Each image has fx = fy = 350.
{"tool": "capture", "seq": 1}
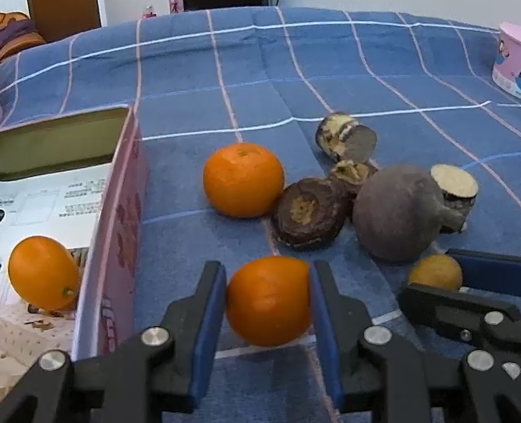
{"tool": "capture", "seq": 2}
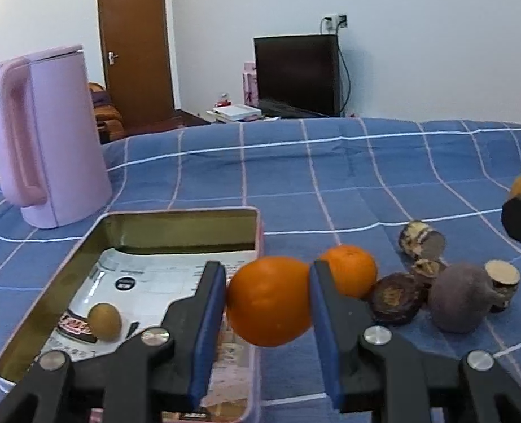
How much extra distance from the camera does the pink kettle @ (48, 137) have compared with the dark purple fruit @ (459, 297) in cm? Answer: Looks like 14.5 cm.
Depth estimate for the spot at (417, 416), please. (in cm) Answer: Estimated at 5.3 cm.
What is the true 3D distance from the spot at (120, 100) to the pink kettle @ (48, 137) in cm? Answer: About 403.6 cm apart.
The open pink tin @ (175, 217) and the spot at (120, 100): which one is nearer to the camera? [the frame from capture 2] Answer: Closer: the open pink tin @ (175, 217)
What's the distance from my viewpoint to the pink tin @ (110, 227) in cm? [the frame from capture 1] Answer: 13.9 cm from the camera.
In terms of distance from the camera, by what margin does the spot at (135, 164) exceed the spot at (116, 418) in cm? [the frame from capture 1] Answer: About 14.1 cm further away.
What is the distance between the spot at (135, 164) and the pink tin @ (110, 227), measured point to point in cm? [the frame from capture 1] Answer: Around 6.5 cm.
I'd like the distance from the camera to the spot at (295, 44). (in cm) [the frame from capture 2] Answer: I'd estimate 171.7 cm.
